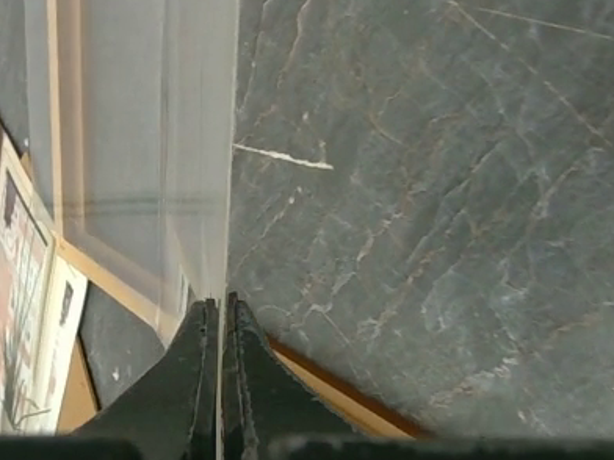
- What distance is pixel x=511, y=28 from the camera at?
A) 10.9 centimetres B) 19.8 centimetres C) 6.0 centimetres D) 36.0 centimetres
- B)
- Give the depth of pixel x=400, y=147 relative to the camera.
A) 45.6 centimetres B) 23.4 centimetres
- B)
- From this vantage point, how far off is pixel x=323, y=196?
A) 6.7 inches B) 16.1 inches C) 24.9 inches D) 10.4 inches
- D)
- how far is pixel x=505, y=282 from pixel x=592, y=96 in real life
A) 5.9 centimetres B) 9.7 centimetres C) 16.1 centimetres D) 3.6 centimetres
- A)
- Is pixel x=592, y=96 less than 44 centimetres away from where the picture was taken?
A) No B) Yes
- B)
